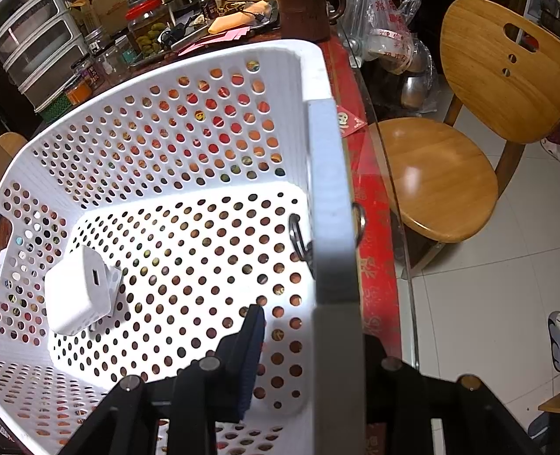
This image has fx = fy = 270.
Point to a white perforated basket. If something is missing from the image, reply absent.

(180, 118)

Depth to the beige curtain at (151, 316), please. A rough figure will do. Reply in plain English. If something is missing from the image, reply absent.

absent

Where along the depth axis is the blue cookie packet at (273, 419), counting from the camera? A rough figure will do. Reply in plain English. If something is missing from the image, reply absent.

absent

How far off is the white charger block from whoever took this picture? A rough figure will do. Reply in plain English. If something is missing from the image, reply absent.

It's about 15 centimeters away.

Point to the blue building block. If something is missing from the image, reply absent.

absent

